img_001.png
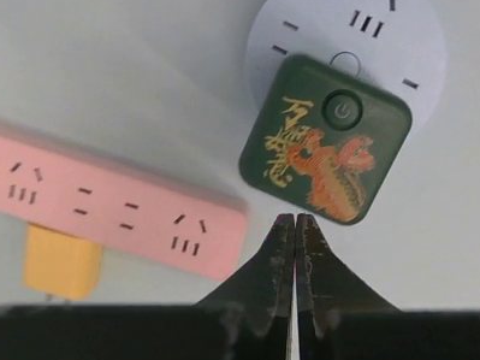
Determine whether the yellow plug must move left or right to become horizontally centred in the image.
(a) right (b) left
(a)
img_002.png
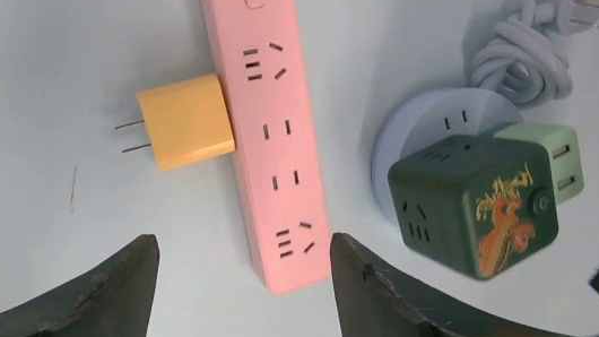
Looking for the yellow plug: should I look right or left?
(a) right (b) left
(b)
